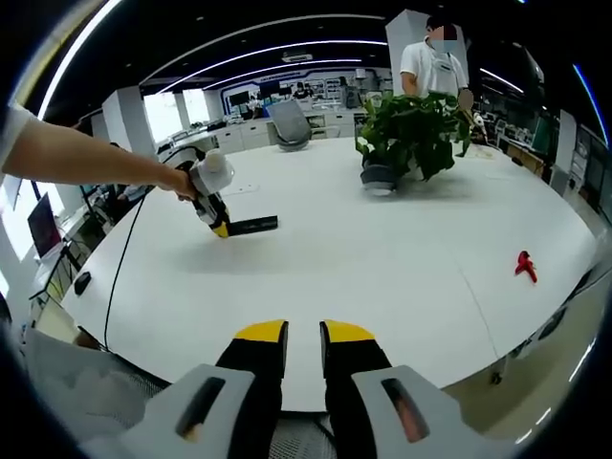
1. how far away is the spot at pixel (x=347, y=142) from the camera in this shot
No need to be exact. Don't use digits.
Ninety-four centimetres
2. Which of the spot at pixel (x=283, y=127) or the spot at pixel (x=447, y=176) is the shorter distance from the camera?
The spot at pixel (x=447, y=176)
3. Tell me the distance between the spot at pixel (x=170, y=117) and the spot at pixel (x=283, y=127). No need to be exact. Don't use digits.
Four hundred eighty-seven centimetres
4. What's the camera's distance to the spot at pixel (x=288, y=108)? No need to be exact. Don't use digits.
One hundred forty-eight centimetres
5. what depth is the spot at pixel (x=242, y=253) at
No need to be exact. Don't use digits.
Thirty-nine centimetres
